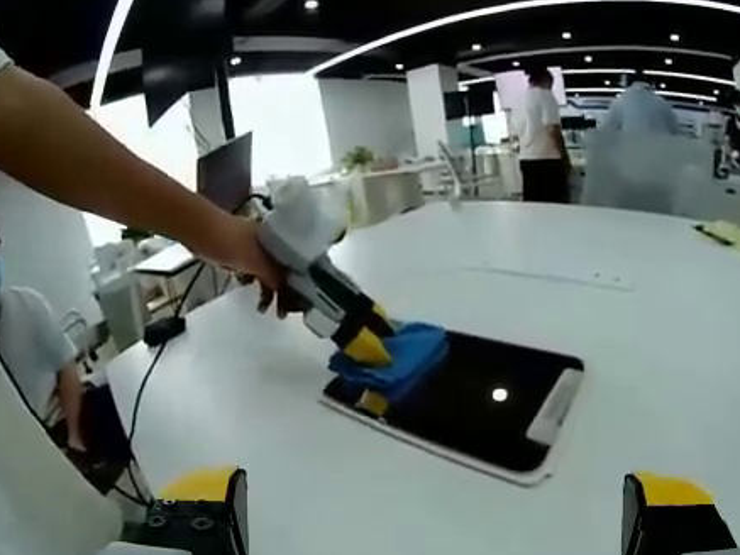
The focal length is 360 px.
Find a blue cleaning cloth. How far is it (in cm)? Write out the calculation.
Location: (419, 346)
Opposite edges: (352, 384), (445, 338)
Apparent size = √((445 − 352)² + (384 − 338)²) = 104 px
Physical size ≈ 11.1 cm
Depth = focal length × physical size ÷ apparent size = 360 × 11.1 ÷ 104 = 38.4 cm
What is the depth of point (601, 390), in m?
0.297
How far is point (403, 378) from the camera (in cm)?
34.5
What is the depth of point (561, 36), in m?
3.960
